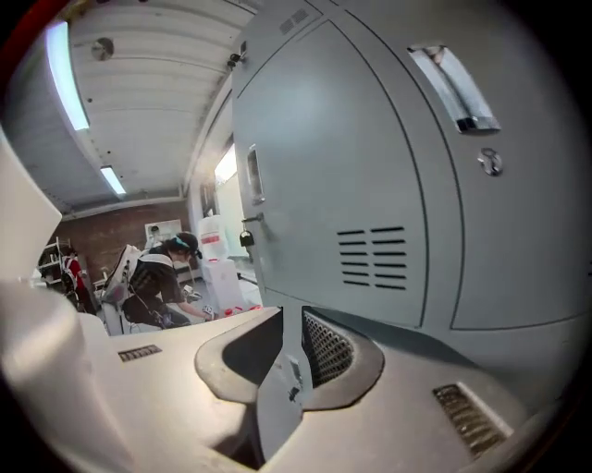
- distance camera to point (325,183): 0.14 m
- point (403,172) depth estimate: 0.09 m
- which farther point (303,152) or point (179,171): point (179,171)
